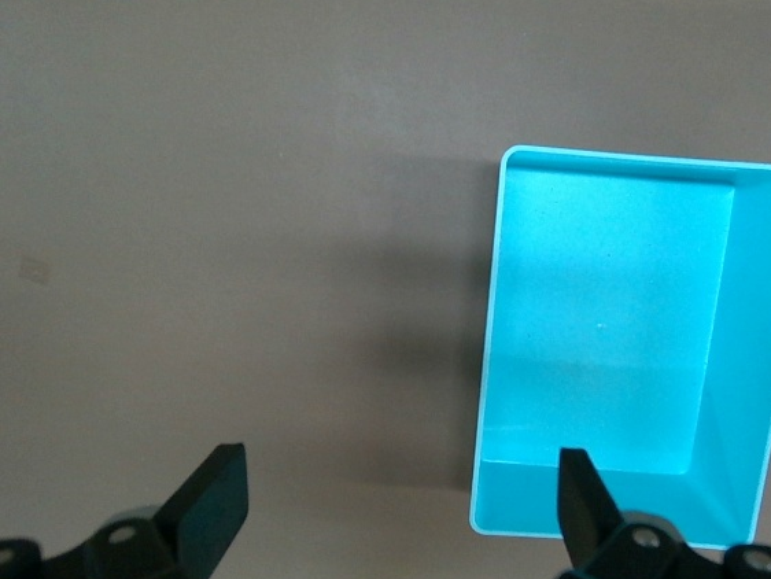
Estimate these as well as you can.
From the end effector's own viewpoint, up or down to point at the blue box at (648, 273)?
up
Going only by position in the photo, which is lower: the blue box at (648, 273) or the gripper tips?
the gripper tips
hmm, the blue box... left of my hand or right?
right
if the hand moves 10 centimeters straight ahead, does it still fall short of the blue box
yep
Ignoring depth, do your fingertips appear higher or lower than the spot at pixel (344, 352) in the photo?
lower
